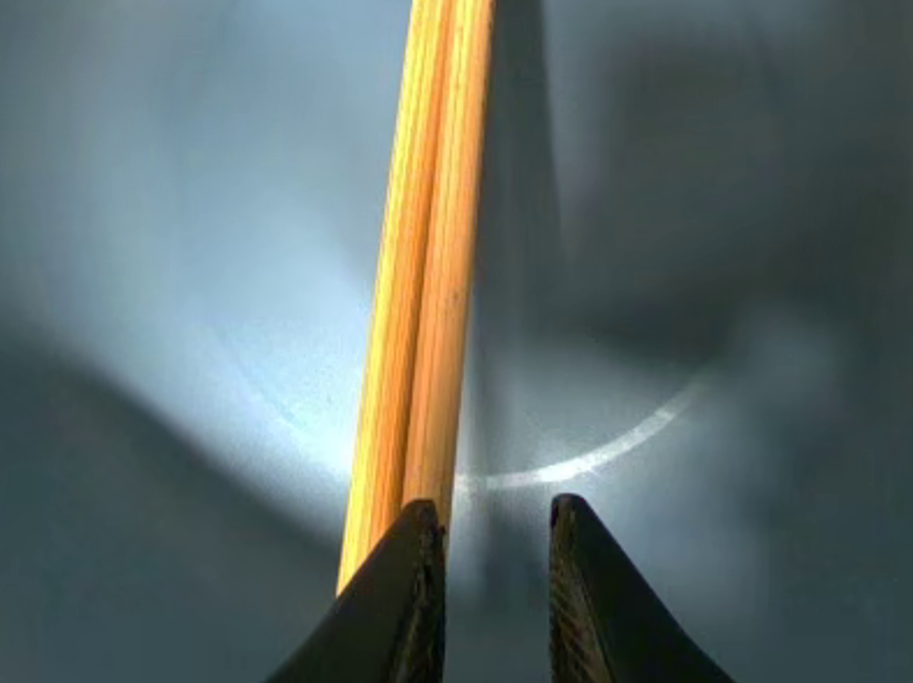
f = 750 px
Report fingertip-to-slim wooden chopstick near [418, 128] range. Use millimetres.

61 millimetres, roughly.

